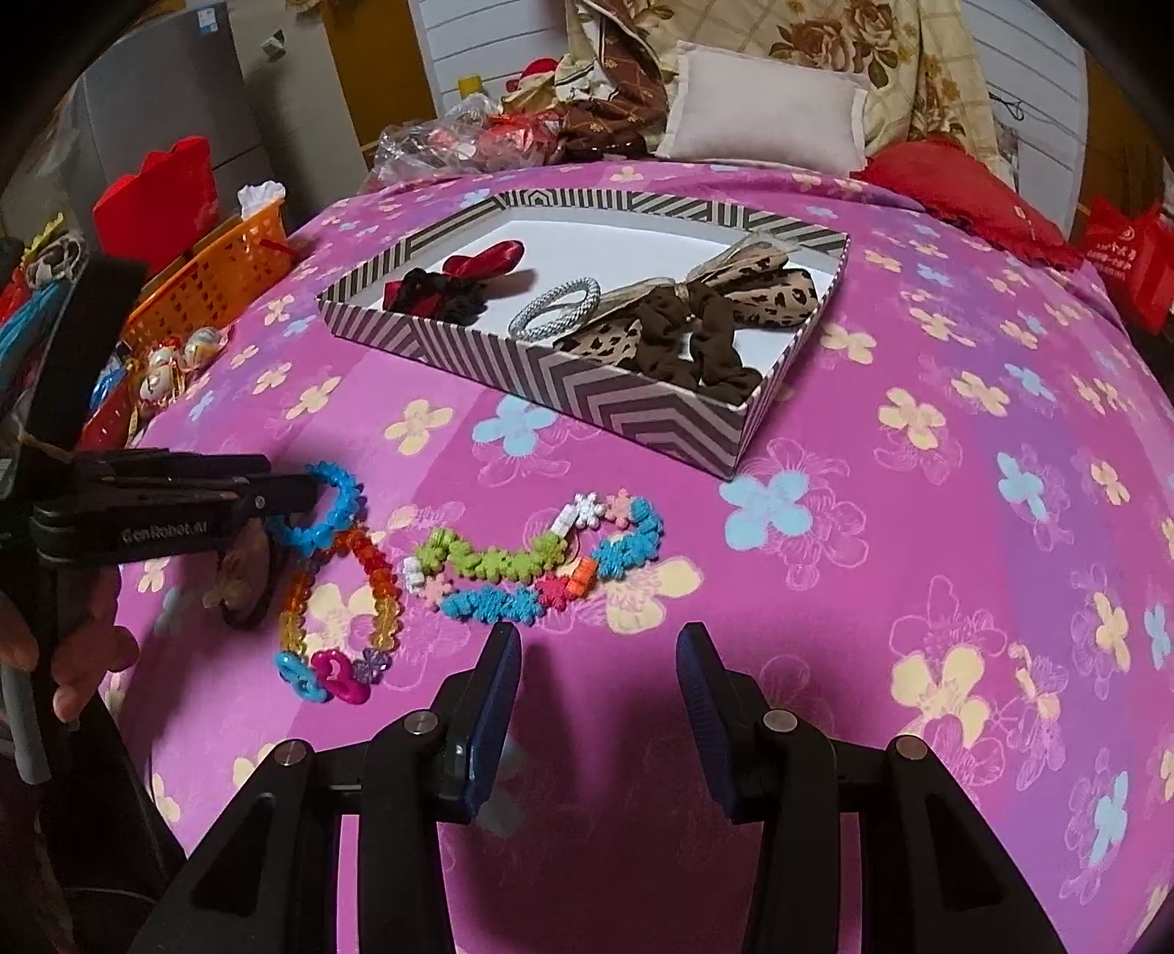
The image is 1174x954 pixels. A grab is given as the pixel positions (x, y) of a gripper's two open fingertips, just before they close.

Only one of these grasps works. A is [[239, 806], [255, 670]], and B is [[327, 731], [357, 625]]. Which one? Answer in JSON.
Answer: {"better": "B", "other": "misses"}

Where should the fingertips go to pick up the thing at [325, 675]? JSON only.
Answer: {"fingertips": [[308, 729], [329, 623]]}

